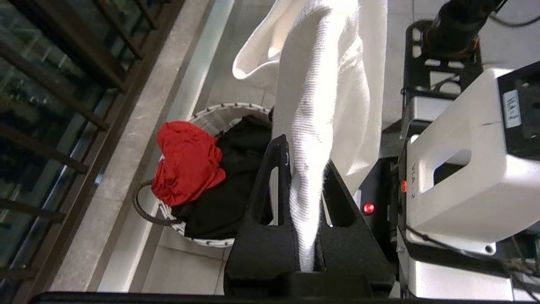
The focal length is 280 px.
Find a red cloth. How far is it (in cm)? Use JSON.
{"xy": [190, 173], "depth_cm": 61.5}
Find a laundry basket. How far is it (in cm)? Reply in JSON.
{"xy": [216, 118], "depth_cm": 71.7}
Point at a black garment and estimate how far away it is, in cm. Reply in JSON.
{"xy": [212, 214], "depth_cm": 62.1}
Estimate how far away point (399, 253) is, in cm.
46.3
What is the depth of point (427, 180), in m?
0.434
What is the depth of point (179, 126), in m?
0.643
